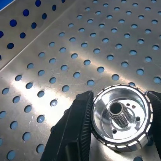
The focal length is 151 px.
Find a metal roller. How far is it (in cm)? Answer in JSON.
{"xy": [120, 116], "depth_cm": 8.6}
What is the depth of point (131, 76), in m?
0.137
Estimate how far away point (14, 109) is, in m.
0.130
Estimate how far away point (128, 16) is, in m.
0.173
